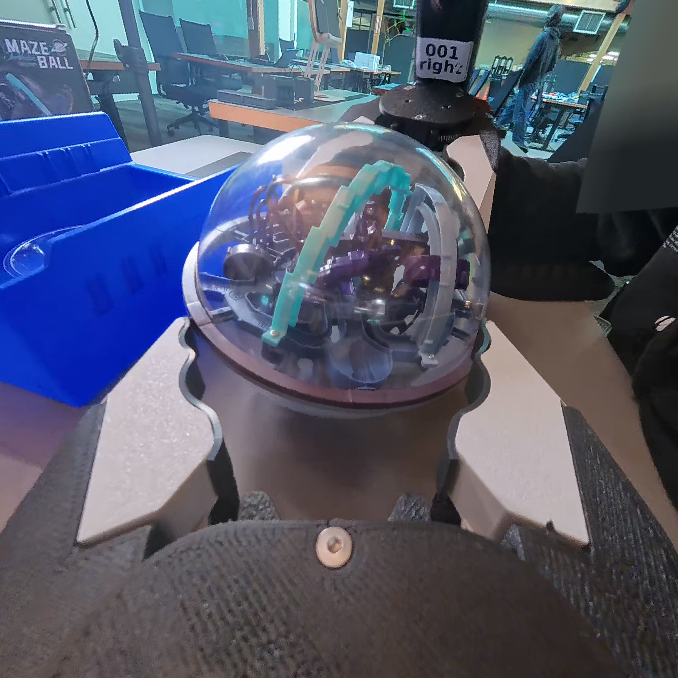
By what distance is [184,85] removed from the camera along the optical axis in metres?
3.398

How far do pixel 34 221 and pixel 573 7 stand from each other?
7.807 metres

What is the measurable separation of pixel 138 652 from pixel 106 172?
45.3 cm

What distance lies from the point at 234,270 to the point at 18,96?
1.348 ft

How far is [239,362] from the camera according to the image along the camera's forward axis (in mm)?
111

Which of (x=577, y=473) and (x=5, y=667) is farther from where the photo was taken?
(x=577, y=473)

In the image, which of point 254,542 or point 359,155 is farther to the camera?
point 359,155

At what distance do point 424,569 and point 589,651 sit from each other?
0.022 meters

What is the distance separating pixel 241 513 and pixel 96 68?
85.82 inches

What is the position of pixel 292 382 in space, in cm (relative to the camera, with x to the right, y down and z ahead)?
(-1.7, 1.5, 10.8)

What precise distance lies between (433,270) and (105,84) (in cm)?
226.1

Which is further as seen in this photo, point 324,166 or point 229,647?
point 324,166

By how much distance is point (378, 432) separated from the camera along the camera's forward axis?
0.656 ft

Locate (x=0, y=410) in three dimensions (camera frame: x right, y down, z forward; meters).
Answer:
(-0.201, 0.042, 0.179)

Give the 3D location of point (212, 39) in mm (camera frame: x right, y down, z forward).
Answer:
(-1638, -3872, 3909)

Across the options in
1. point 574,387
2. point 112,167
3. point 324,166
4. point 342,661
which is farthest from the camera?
point 112,167

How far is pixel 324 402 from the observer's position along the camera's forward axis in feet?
0.360

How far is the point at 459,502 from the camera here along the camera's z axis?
7.1 centimetres

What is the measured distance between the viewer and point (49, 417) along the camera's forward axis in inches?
7.07

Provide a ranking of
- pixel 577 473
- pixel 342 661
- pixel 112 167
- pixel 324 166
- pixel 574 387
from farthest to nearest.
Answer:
pixel 112 167, pixel 574 387, pixel 324 166, pixel 577 473, pixel 342 661

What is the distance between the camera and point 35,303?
0.136m

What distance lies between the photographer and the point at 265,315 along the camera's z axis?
0.115 metres

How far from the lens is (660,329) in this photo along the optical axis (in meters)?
0.243
